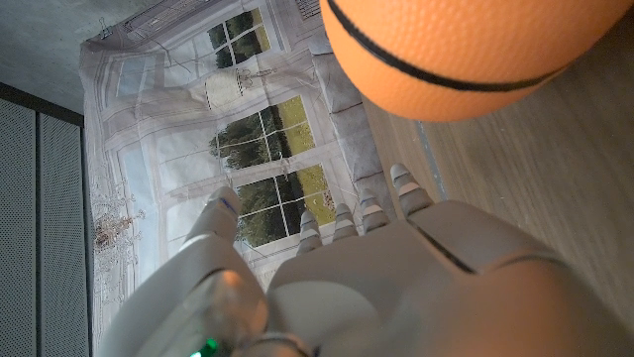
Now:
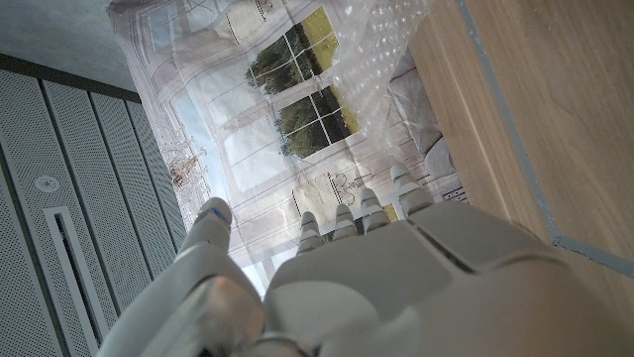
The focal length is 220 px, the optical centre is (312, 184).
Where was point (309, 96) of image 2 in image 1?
[273, 178]
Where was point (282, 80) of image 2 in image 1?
[248, 156]
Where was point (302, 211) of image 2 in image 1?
hidden
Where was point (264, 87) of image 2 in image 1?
[226, 159]
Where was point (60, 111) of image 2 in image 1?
out of view
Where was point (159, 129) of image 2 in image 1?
[97, 177]
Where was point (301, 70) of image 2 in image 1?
[270, 150]
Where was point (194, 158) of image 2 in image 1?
[129, 219]
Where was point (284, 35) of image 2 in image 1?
[259, 112]
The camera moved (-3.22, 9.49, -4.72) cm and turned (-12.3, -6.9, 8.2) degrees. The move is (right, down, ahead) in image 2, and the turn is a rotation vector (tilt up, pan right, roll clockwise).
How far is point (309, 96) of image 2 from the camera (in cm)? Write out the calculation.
Match in image 1: (273, 178)
Lens distortion: small, but non-square pixels can throw off triangulation
Estimated depth ≈ 59.5 cm
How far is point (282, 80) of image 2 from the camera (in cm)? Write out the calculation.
Match in image 1: (248, 156)
Lens distortion: small, but non-square pixels can throw off triangulation
Estimated depth ≈ 61.5 cm
